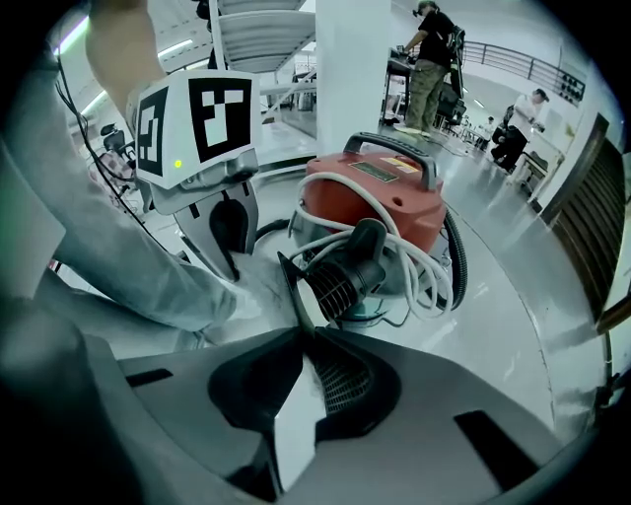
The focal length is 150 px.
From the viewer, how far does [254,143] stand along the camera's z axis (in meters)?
0.106

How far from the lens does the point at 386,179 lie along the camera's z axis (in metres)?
0.162

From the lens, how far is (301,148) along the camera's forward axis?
36.82 inches

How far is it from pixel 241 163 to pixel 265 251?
57.5cm

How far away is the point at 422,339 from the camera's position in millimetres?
403

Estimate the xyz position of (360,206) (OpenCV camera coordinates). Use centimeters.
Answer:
(4.5, -4.6, 14.1)

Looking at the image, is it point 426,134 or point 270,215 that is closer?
point 270,215

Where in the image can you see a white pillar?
(350,70)

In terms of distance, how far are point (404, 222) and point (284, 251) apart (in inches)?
22.43

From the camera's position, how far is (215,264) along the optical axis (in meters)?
0.138

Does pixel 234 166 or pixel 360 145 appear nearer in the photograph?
pixel 234 166

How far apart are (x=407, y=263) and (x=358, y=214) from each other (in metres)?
0.071

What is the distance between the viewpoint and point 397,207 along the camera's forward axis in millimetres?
126

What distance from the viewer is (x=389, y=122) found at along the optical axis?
4.504ft

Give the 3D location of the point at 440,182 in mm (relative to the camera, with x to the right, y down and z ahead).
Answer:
(213, -119, 196)

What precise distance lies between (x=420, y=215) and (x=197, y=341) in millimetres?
625

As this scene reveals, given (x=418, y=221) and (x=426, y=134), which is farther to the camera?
(x=426, y=134)

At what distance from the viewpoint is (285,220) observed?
29.14 inches
